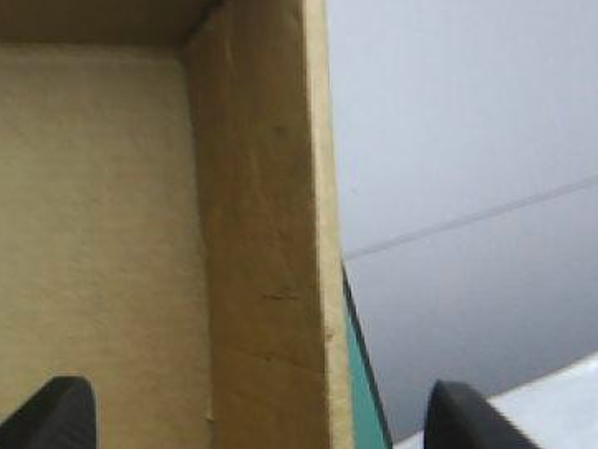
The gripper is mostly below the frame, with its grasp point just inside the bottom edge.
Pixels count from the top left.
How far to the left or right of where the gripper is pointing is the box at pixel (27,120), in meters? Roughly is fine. 0.06 meters to the left
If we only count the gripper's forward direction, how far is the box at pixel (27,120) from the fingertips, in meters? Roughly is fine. 0.12 meters
